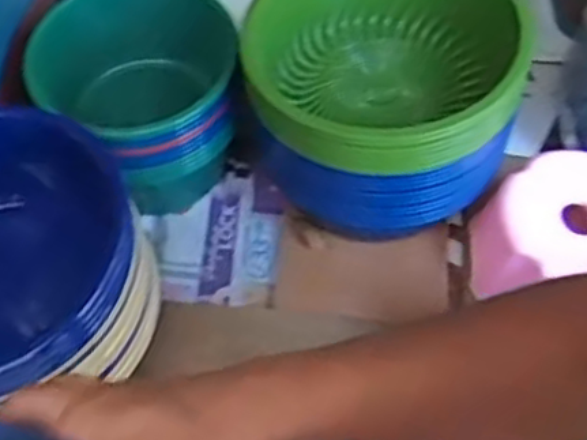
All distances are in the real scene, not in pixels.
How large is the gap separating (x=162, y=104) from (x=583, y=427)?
819 mm

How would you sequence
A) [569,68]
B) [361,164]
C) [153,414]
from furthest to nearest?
[569,68], [361,164], [153,414]

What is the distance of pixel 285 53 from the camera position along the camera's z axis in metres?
1.091

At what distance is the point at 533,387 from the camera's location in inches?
16.64

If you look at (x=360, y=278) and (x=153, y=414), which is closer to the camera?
(x=153, y=414)

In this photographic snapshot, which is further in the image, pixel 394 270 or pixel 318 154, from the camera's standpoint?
pixel 394 270

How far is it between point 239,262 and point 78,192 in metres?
0.272

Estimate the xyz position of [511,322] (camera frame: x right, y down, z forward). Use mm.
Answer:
(105, 49, 432)

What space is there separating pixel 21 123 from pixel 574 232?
2.050 feet

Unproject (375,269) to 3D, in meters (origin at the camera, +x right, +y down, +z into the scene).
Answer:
(0.105, 0.063, 1.139)

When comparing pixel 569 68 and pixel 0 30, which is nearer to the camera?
pixel 0 30

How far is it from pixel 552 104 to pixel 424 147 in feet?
1.346

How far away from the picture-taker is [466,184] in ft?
3.281

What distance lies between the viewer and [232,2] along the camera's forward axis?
147.9cm

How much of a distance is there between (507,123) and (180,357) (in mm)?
453

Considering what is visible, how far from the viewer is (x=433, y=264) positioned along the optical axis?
114.0 centimetres

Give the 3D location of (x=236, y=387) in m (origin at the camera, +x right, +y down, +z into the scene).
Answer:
(-0.026, 0.076, 0.393)

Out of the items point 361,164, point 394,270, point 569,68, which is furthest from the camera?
point 569,68

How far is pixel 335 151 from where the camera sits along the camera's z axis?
0.916 metres

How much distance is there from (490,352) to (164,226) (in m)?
0.780

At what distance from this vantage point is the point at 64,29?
1.095 m

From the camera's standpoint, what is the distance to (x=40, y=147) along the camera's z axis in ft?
2.947

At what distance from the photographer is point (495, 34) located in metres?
1.015
